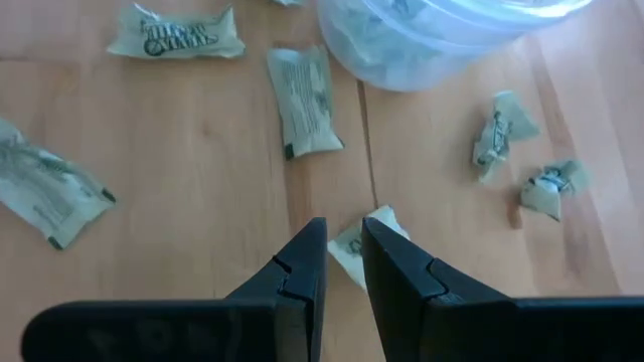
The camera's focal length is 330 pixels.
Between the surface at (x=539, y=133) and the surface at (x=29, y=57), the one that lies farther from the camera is the surface at (x=539, y=133).
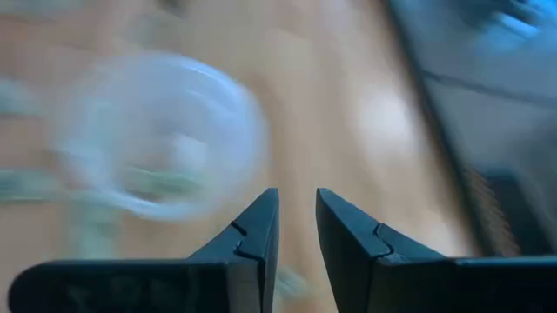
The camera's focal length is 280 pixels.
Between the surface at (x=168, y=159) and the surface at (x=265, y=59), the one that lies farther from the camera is the surface at (x=265, y=59).
